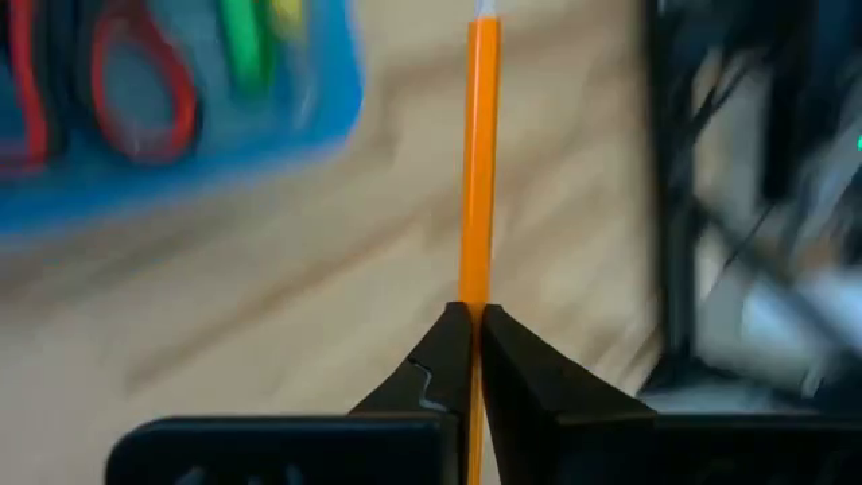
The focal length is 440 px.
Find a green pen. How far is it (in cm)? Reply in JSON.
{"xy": [249, 41], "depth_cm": 17.6}
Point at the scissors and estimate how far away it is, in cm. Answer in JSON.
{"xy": [115, 20], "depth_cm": 14.3}
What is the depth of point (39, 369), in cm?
15.3
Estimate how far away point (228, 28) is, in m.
0.174
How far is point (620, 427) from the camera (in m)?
0.040
